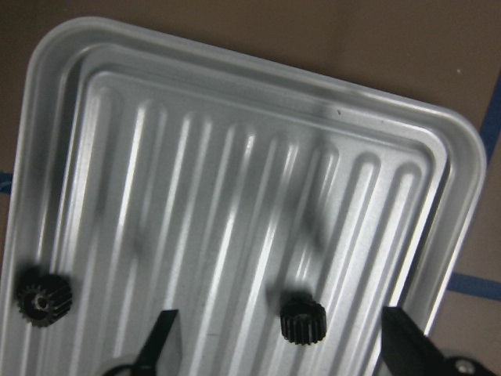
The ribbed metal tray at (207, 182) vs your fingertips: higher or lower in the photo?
In the photo, the ribbed metal tray at (207, 182) appears higher than the fingertips.
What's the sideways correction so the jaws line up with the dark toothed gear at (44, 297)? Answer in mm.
106 millimeters left, more or less.
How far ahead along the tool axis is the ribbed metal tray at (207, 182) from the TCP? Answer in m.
It's 0.016 meters.
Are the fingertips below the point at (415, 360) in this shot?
No.
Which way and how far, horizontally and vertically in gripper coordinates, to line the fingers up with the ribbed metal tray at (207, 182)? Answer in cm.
Go 3.2 centimeters left and 5.9 centimeters up.
